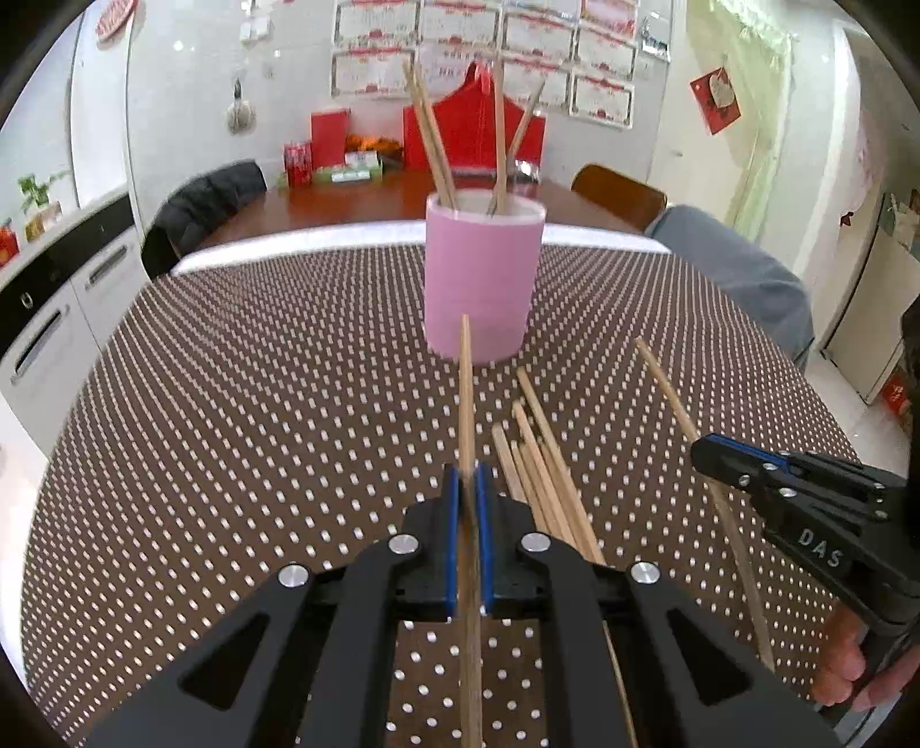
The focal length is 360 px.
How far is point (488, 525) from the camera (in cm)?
8.8
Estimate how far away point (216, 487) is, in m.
0.167
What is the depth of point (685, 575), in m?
0.147
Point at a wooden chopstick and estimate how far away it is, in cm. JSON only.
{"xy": [467, 549], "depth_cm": 11.3}
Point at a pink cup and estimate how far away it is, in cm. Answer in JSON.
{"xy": [480, 260], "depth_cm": 20.8}
